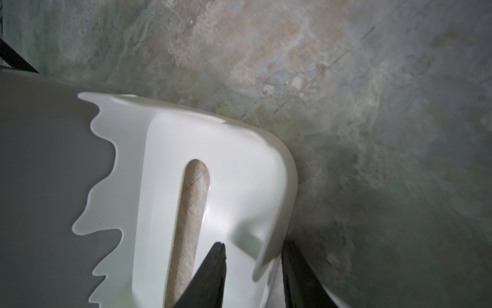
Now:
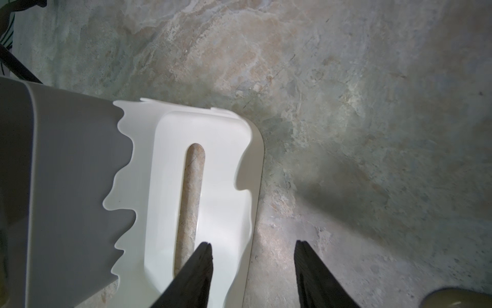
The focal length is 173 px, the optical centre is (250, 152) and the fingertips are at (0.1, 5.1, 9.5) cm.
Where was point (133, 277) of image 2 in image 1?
[119, 303]
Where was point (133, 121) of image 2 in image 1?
[112, 122]
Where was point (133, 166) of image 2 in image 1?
[116, 178]
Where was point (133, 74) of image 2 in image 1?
[123, 54]
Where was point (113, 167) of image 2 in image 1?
[88, 178]
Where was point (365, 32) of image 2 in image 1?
out of view
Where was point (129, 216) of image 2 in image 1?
[113, 237]
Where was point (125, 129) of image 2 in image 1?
[103, 131]
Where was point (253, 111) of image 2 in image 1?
[290, 120]
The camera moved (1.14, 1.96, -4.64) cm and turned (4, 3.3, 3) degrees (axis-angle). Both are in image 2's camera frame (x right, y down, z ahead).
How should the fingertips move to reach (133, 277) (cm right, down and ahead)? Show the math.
Match in image 1: (119, 303)
Lens distortion: small
With the camera's turn undone = (119, 303) rotated by (-4, -3.3, -3) degrees = (102, 342)
Shift in y = 342 - 277 = 65 px
Pixels from centre = 342 - 152 = 190 px
Depth = (focal length × move down - pixels from centre × move ahead) / shift = (173 × 1.96 - 190 × (-4.64)) / 65 = (339.08 - (-881.6)) / 65 = 1220.68 / 65 = 18.8 cm
Right of the camera ≈ -12.7 cm
Down from the camera ≈ 12.7 cm
From the fingertips = (right, down, depth) - fingertips = (-12.7, 12.7, 18.8) - (0.1, 5.1, 9.5) = (-12.8, 7.6, 9.3) cm
Between the fingers? no
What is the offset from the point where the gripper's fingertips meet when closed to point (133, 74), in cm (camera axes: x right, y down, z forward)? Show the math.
Match in image 1: (123, 54)
Lens distortion: small
With the camera's turn undone = (123, 54) rotated by (-4, -3.3, -3) degrees = (107, 72)
Shift in x = 107 - 133 = -26 px
Pixels from centre = 107 - 250 = -143 px
Depth = (focal length × move right - pixels from centre × move ahead) / shift = (173 × 1.14 - (-143) × (-4.64)) / (-26) = (197.22 - 663.52) / (-26) = -466.3 / (-26) = 17.9 cm
Right of the camera ≈ -12.2 cm
Down from the camera ≈ -7.6 cm
From the fingertips = (right, down, depth) - fingertips = (-12.2, -7.6, 17.9) - (0.1, 5.1, 9.5) = (-12.3, -12.7, 8.4) cm
Between the fingers? no
